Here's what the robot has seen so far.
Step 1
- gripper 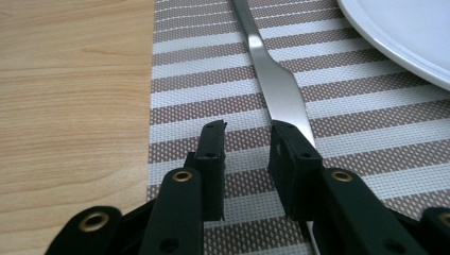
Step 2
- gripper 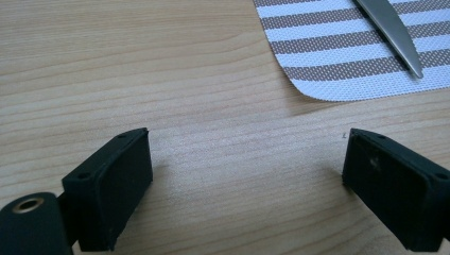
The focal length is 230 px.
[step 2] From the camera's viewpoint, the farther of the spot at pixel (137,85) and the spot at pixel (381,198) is the spot at pixel (137,85).
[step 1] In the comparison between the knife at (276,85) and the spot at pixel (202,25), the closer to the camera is the knife at (276,85).
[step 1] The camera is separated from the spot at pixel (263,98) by 13.2 cm.
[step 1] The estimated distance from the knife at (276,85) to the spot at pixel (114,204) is 10.5 cm.
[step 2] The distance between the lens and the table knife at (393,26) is 13.8 cm.
